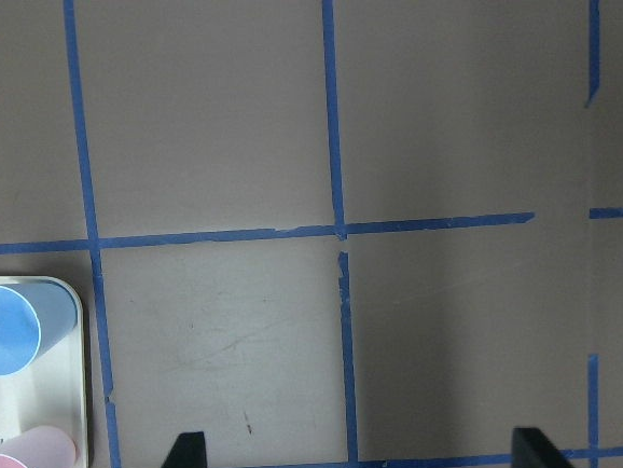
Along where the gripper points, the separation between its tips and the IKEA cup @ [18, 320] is 12.4in.
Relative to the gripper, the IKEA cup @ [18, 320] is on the left.
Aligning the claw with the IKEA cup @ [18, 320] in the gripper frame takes 11.8in to the left and 1.3in down.
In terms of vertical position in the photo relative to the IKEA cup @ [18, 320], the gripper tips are further down.
